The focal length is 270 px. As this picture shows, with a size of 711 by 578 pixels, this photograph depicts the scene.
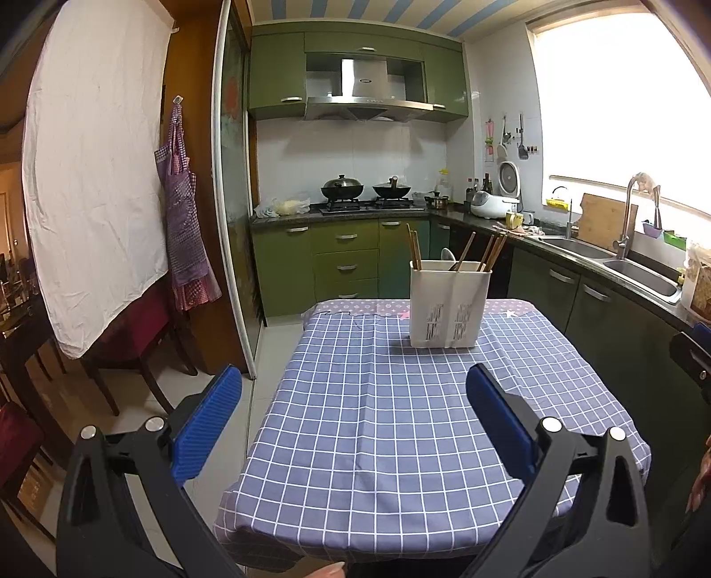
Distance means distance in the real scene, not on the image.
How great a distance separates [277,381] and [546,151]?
2223 millimetres

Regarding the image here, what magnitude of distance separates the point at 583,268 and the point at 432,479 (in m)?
0.927

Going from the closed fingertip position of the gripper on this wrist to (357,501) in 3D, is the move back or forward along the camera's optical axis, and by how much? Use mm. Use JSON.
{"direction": "forward", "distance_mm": 106}

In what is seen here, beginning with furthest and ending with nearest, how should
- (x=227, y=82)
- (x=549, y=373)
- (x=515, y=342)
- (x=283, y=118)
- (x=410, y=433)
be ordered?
(x=283, y=118) → (x=227, y=82) → (x=515, y=342) → (x=549, y=373) → (x=410, y=433)

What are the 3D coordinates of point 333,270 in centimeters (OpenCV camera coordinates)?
(-14.1, -14.3, 196.2)

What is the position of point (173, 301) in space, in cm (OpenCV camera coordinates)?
(-98.8, 5.9, 127.2)

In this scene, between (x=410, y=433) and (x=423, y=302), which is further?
(x=423, y=302)

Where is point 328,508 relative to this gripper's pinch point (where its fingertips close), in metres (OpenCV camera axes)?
(-0.027, 0.202, 0.097)

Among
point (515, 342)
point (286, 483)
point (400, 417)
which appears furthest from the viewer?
point (515, 342)

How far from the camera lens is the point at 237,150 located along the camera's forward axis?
149.4 centimetres

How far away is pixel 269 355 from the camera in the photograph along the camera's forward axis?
170.7 cm

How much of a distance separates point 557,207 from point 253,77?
2248 mm

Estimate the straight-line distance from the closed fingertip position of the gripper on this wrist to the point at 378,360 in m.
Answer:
0.370

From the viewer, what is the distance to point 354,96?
171.5 centimetres

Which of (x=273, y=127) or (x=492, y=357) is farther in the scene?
(x=273, y=127)

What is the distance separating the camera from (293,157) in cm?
208.7

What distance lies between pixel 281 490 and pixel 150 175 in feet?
4.257

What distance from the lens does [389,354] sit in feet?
1.652

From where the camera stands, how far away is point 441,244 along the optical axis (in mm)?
1825

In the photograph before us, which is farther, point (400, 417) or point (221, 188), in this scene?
point (221, 188)

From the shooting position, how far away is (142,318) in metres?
1.005

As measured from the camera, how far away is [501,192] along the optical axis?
1741 mm

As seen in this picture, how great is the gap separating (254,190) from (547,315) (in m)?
2.127

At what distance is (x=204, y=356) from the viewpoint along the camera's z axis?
56.81 inches

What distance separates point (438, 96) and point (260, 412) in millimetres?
2528

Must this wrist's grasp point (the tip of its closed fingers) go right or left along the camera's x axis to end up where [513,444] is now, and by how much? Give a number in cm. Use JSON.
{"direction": "right", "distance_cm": 5.2}

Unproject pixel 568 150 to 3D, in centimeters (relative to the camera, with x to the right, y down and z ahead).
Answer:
(131.1, -85.7, 110.5)
